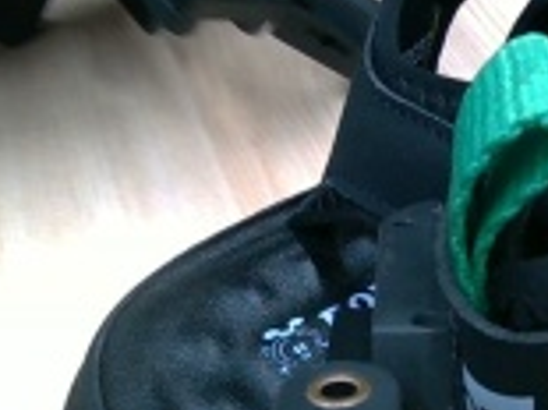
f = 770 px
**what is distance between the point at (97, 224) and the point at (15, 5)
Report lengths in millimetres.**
86 millimetres

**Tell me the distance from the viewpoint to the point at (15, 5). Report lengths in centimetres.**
26.1 centimetres

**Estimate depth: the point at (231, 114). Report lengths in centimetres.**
23.5 centimetres

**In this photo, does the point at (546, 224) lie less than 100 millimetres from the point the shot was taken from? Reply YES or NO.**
YES

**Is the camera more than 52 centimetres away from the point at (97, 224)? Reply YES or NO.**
NO

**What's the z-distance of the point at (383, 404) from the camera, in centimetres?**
6.4 centimetres

